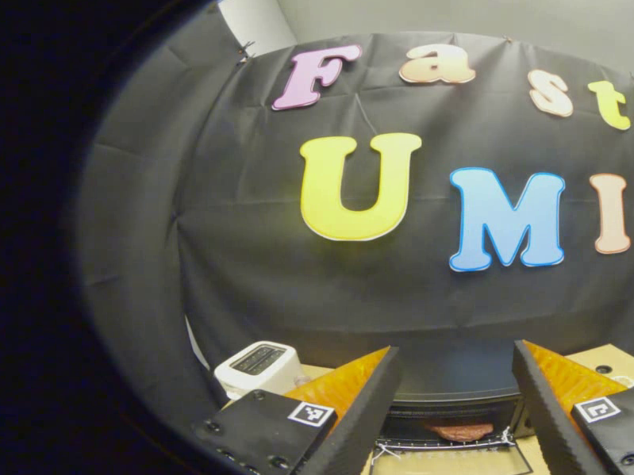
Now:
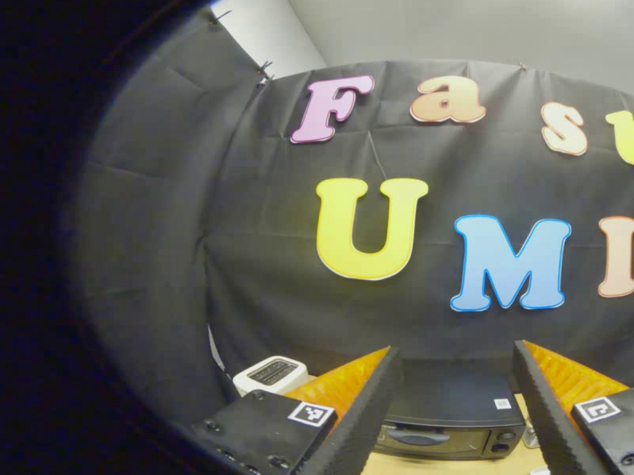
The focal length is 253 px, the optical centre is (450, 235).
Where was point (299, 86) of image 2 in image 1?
[282, 59]
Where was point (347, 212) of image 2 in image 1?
[334, 169]
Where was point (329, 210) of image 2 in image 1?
[315, 169]
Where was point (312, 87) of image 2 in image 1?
[296, 58]
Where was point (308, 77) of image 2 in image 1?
[291, 51]
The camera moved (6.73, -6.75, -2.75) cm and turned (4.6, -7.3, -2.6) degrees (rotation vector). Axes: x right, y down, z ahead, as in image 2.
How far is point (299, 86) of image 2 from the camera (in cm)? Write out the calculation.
Same point in image 1: (282, 59)
Lens distortion: too large to triangulate
Depth ≈ 59.6 cm
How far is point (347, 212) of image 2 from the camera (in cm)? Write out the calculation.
Same point in image 1: (334, 169)
Lens distortion: too large to triangulate
Depth ≈ 58.7 cm
